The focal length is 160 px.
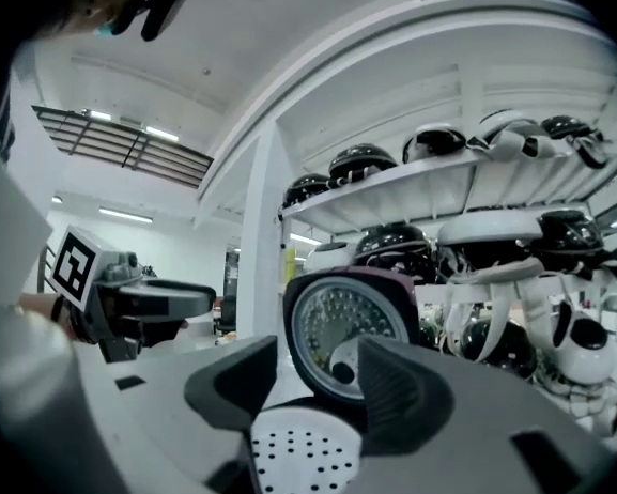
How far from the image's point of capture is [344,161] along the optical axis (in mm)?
613

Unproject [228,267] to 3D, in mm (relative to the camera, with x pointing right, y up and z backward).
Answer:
(-2270, -573, -4304)

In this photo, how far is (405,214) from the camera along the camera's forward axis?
885 millimetres

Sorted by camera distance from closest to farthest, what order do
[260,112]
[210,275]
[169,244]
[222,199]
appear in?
1. [260,112]
2. [222,199]
3. [169,244]
4. [210,275]

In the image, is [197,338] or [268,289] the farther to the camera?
[197,338]

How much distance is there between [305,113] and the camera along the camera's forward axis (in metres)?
1.022

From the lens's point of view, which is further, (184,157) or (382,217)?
(184,157)

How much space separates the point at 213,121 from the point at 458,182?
5480 mm

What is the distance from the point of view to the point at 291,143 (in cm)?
116.6

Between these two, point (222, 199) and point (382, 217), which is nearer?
point (382, 217)

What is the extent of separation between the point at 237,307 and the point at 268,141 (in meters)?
1.147

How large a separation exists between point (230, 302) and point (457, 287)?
4.111 metres

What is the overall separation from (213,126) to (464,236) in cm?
569.7

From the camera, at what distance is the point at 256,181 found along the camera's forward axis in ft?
3.376

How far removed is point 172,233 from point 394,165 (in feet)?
14.790

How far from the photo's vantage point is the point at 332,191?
0.698 meters

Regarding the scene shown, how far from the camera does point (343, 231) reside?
127.0 centimetres

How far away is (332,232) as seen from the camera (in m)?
1.289

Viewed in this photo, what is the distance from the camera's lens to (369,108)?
1.136 meters

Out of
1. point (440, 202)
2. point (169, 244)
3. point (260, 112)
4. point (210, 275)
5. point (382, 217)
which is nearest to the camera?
point (440, 202)

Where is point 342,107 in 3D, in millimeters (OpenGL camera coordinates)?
(232, 1009, -948)

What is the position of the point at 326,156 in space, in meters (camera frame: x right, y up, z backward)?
(0.208, 1.087, -1.797)

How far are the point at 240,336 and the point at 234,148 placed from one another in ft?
6.321
